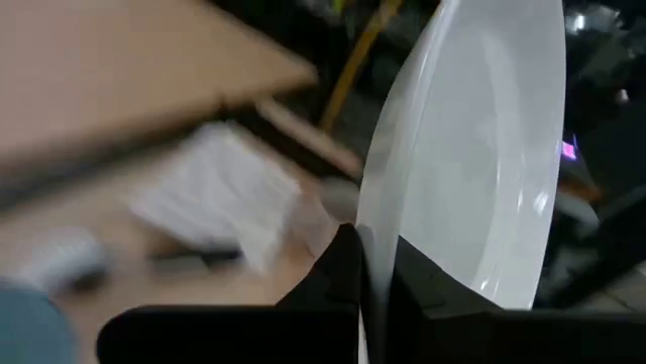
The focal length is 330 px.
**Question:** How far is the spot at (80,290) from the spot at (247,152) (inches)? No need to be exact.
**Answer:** I get 14 in.

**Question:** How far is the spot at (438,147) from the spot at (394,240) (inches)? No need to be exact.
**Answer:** I get 4 in.

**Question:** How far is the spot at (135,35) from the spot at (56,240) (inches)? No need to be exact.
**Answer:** I get 28 in.

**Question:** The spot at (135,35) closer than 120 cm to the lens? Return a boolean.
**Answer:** true

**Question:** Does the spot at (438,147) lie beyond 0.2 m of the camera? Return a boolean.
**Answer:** false

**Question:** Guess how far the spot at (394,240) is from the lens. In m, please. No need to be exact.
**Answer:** The camera is 0.08 m from the spot at (394,240).

